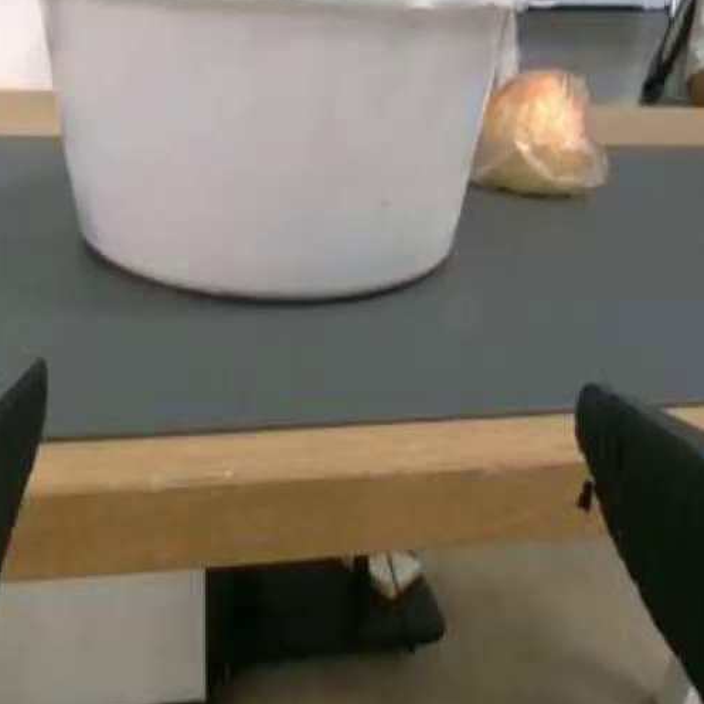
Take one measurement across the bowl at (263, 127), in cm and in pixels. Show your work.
Actual span ~ 18.6 cm
Opposite edges: (57, 99), (472, 156)
Span in pixels = sqrt((472 - 57)**2 + (156 - 99)**2) = 419 px
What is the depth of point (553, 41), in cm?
301.9
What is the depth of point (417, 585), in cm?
133.3
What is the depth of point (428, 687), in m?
1.25
